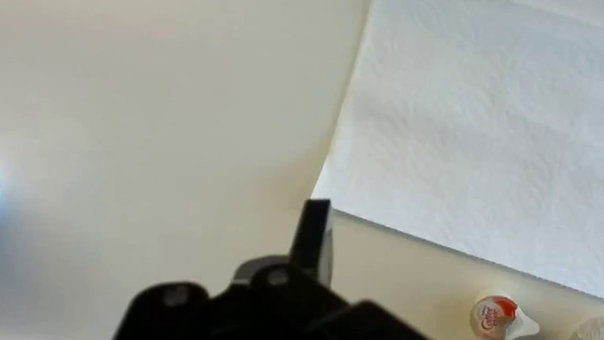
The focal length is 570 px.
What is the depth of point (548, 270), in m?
0.41
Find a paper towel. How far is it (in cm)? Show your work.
Location: (527, 118)
Opposite edges: (515, 269), (593, 25)
Size in the image = √((593 − 515)² + (269 − 25)²) = 256 px
Real size ≈ 17.5 cm
Distance = focal length × real size ÷ size in the image = 570 × 17.5 ÷ 256 = 39.0 cm
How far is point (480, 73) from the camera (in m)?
0.39
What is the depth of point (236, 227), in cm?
43.7
